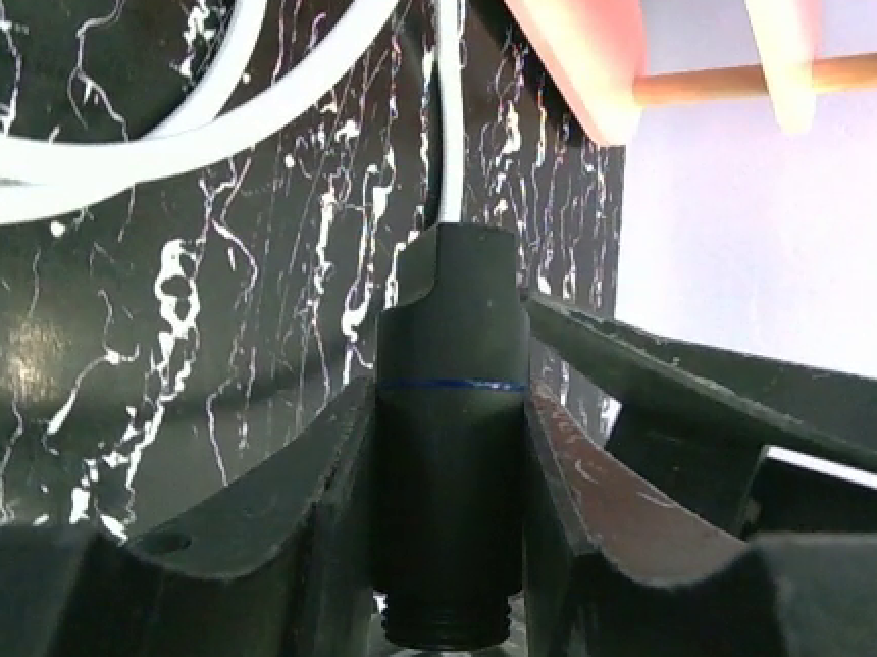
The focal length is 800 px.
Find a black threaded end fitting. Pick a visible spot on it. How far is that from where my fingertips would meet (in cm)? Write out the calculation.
Where the fingertips would meet: at (447, 390), depth ≈ 14.9 cm
Black threaded end fitting: at (447, 625), depth ≈ 11.3 cm
Forward = object depth - fingertip depth = 11.3 - 14.9 = -3.6 cm
Right of the fingertips ≈ 0.0 cm
Down from the fingertips ≈ 2.9 cm
Distance = √(forward² + right² + down²) = √((-3.6)² + 0.0² + 2.9²) = 4.6 cm
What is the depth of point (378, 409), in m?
0.131
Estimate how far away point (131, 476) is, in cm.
33.9
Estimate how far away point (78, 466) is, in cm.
31.8
